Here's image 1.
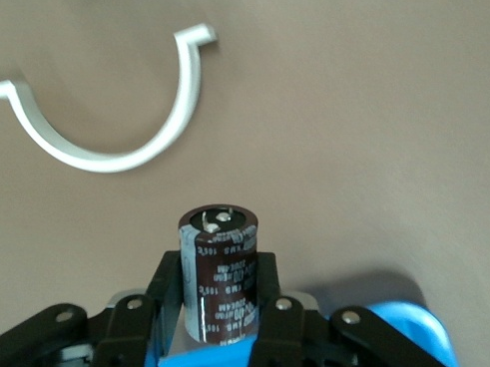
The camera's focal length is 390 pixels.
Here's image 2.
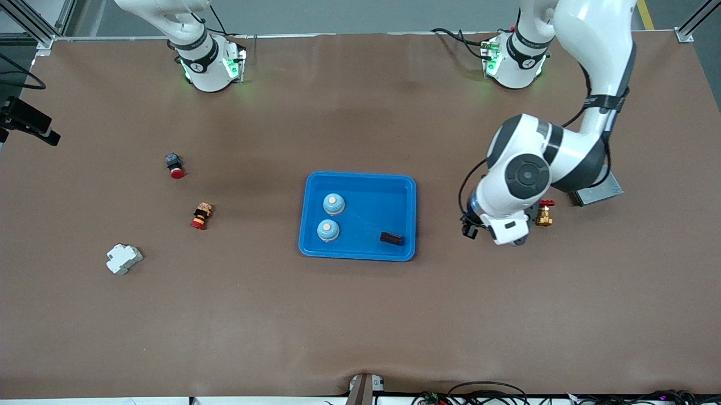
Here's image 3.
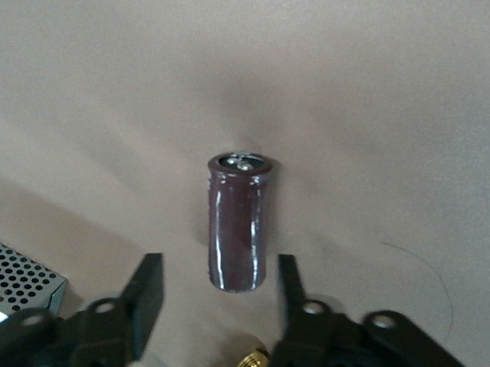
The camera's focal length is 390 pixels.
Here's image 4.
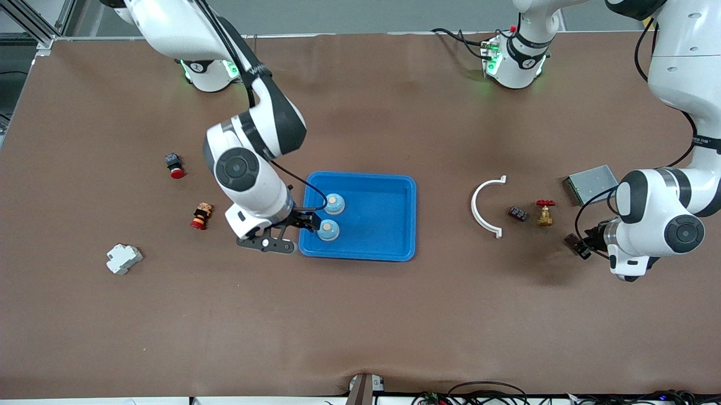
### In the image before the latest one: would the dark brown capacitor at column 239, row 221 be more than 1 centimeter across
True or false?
true

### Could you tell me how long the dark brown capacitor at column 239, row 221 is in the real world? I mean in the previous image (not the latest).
6.4 centimeters

